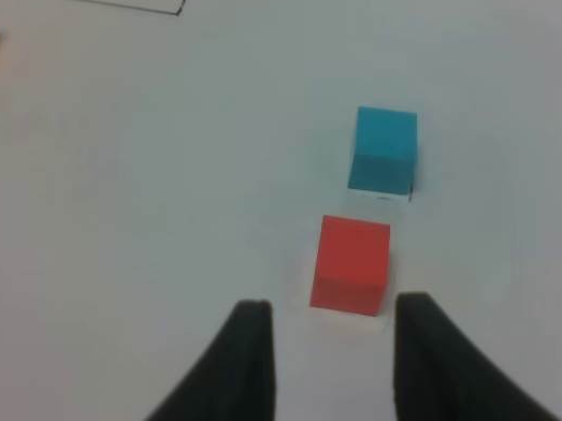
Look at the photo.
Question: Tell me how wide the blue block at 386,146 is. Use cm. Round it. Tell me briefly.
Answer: Looks like 4 cm.

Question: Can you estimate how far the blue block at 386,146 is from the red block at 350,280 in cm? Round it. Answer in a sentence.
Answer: My estimate is 10 cm.

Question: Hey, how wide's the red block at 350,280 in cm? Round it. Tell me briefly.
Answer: 4 cm, roughly.

